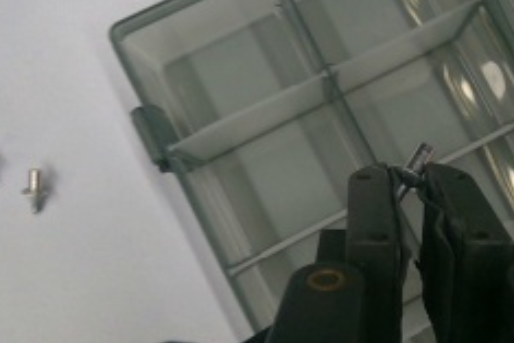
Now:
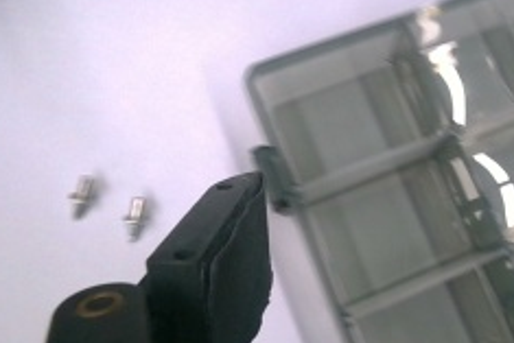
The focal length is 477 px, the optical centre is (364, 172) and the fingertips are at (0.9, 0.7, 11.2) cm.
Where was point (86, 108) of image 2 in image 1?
out of view
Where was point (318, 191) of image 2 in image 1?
[202, 146]
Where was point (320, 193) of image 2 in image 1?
[210, 148]
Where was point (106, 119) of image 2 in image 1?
out of view
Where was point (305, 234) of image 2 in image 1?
[186, 193]
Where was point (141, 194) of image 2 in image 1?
[38, 166]
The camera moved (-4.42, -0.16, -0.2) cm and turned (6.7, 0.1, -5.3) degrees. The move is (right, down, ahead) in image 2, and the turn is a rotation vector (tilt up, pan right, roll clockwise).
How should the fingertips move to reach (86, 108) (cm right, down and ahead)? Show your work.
Match in image 1: out of view, so can't triangulate
Estimated depth ≈ 21.1 cm
Right of the camera = (x - centre x) * depth / focal length = (86 - 364) * 21.1 / 477 = -12.3 cm
Down from the camera = (y - centre y) * depth / focal length = (108 - 172) * 21.1 / 477 = -2.8 cm
From the fingertips = (right, down, depth) - fingertips = (-12.3, -2.8, 21.1) - (0.9, 0.7, 11.2) = (-13.2, -3.5, 9.9) cm
If I closed now, would that point be between the fingertips? no
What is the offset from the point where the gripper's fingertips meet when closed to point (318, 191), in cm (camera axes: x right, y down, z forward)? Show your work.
Match in image 1: (202, 146)
Lens distortion: small
Corrected for the turn = (202, 146) rotated by (-6.7, -0.1, 5.3) degrees = (202, 187)
Parallax in x = 202 - 318 = -116 px
Pixels from centre = 202 - 364 = -162 px
Depth = (focal length * move right - pixels from centre * move ahead) / parallax = (477 * (-4.42) - (-162) * (-0.2)) / (-116) = (-2108.34 - 32.4) / (-116) = -2140.74 / (-116) = 18.5 cm
Right of the camera = (x - centre x) * depth / focal length = (318 - 364) * 18.5 / 477 = -1.8 cm
Down from the camera = (y - centre y) * depth / focal length = (191 - 172) * 18.5 / 477 = 0.7 cm
From the fingertips = (right, down, depth) - fingertips = (-1.8, 0.7, 18.5) - (0.9, 0.7, 11.2) = (-2.7, 0.0, 7.3) cm
If I closed now, would that point be between the fingertips? no
